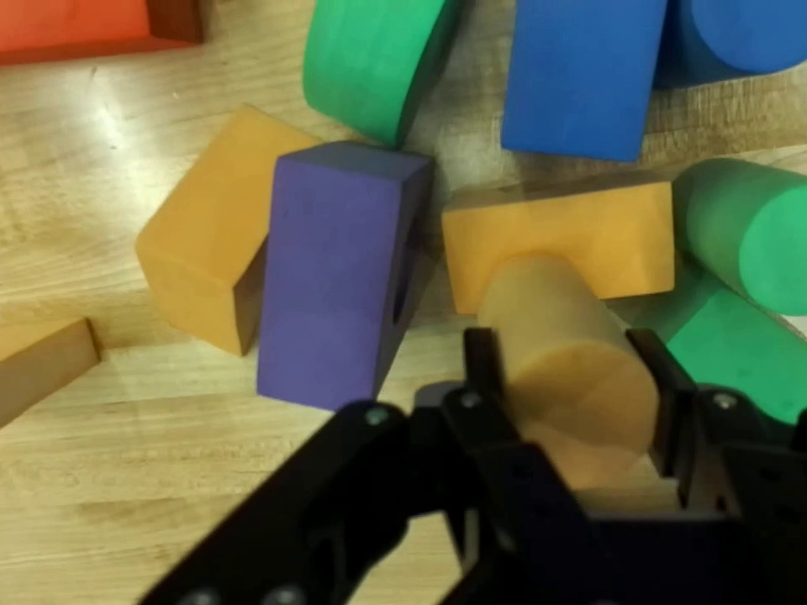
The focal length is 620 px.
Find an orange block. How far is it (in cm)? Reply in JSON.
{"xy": [202, 238], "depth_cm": 21.2}
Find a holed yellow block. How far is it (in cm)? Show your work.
Position in the image: (598, 225)
Edge pixels: (446, 255), (672, 232)
Apparent size = sqrt((672 - 446)**2 + (255 - 232)**2) = 227 px
Real size ~ 7.4 cm
Depth = focal length * real size / apparent size = 620 * 7.4 / 227 = 20.2 cm
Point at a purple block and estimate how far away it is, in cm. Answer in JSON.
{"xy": [351, 192], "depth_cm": 16.8}
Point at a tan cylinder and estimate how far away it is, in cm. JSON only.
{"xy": [582, 397], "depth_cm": 14.1}
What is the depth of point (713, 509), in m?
0.105
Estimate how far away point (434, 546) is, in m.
0.291
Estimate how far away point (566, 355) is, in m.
0.138
